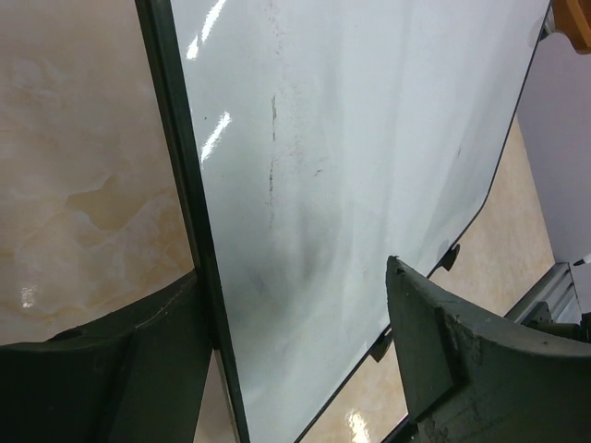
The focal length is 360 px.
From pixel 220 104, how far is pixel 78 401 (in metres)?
0.072

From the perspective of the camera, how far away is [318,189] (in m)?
0.141

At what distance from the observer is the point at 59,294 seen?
0.601 ft

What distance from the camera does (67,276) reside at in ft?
0.613

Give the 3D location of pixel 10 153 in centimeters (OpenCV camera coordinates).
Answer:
(-14.6, -3.5, 18.0)

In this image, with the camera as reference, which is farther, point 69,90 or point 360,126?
point 69,90

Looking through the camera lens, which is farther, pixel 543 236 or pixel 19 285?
pixel 543 236

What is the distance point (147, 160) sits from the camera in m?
0.224

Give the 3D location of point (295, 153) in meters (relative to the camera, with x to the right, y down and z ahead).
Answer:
(-0.001, -0.023, 0.124)

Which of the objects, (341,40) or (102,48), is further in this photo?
(102,48)

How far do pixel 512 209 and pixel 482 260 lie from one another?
0.558 feet

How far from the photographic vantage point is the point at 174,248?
226 mm

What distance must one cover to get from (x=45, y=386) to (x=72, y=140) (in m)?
0.185

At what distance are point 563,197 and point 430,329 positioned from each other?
0.818m

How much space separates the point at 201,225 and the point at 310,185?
48 millimetres

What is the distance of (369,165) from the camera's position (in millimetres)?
168

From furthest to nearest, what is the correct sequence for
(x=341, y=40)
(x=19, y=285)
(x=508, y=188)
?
(x=508, y=188), (x=19, y=285), (x=341, y=40)

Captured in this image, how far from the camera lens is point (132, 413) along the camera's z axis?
7.6 cm

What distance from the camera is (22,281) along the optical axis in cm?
17.4

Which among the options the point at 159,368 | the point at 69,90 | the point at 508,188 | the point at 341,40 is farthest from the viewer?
the point at 508,188

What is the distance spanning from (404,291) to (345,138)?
6.4cm

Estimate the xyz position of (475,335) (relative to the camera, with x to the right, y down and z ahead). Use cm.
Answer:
(3.7, 2.4, 7.5)

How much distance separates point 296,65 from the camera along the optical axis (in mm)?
111
